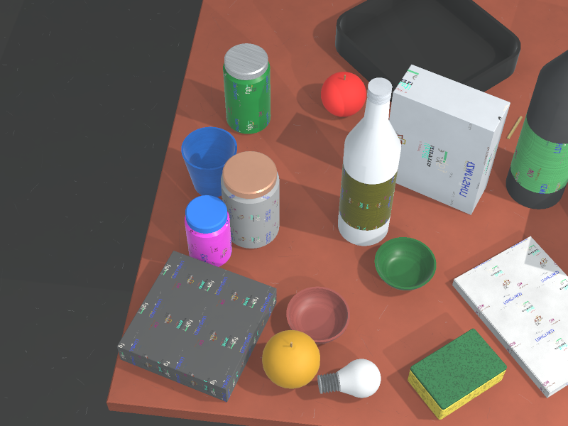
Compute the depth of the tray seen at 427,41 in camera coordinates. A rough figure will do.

The tray seen at 427,41 sits about 167cm away.

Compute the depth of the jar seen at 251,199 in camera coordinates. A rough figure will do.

The jar seen at 251,199 sits about 132cm away.

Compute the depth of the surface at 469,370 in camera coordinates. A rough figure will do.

The surface at 469,370 sits about 126cm away.

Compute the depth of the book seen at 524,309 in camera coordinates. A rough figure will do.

The book seen at 524,309 sits about 134cm away.

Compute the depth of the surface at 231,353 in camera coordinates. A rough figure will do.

The surface at 231,353 sits about 128cm away.

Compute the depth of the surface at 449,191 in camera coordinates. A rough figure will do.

The surface at 449,191 sits about 144cm away.

